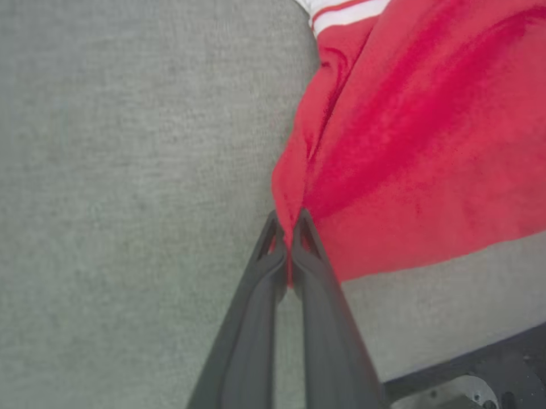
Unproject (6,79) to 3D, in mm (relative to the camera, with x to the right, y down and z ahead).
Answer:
(-124, -58, 133)

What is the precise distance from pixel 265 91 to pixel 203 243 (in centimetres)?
7.9

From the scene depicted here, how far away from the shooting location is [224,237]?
0.14 meters

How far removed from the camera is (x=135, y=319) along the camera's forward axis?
13.2 centimetres

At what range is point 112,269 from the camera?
0.13 meters

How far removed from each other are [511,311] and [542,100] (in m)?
0.12

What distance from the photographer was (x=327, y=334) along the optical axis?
0.06 metres

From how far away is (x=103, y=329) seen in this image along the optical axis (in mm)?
131

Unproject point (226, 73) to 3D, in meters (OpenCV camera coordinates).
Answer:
(-0.023, -0.064, 0.136)

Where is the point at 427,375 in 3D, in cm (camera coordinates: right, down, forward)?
(8.4, 9.4, 14.3)

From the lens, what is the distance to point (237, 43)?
0.14m

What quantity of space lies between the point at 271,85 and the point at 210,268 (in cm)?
9.4

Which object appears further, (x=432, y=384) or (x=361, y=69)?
(x=432, y=384)

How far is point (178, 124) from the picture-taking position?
134mm

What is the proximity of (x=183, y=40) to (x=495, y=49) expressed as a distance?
6.32 inches

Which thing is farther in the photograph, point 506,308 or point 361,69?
point 506,308

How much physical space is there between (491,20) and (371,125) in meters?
0.08

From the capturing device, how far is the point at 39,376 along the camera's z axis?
5.04 inches

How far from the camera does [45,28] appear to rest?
13.6 centimetres

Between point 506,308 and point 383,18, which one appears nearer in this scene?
point 383,18

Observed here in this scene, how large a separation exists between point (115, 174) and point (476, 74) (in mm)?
185
